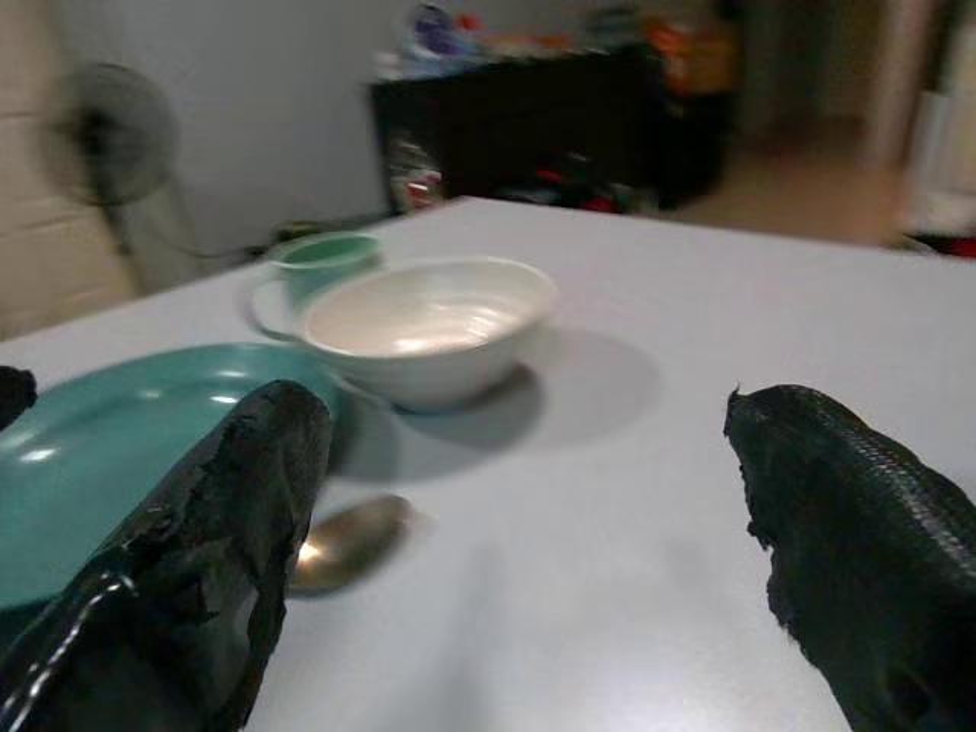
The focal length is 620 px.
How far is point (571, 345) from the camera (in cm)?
42.7
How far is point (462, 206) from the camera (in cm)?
85.3
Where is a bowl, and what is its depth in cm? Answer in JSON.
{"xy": [421, 334], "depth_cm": 41.7}
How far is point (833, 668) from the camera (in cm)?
7.5
